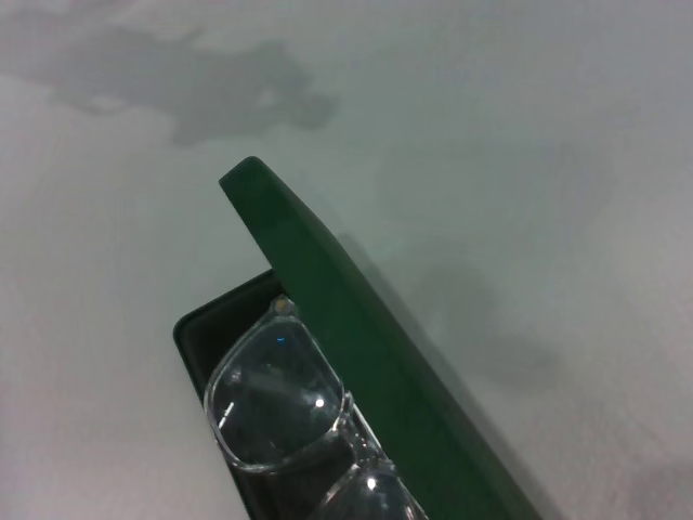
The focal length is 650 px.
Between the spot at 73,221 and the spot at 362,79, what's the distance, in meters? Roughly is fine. ~0.16 m.
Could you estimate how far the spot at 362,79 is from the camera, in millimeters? ~339 mm.
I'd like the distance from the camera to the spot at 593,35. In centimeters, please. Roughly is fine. ~33 cm.
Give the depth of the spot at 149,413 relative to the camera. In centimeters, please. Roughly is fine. ~25 cm.
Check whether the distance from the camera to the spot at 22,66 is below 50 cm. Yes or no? Yes.
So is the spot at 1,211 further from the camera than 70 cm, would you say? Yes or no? No.
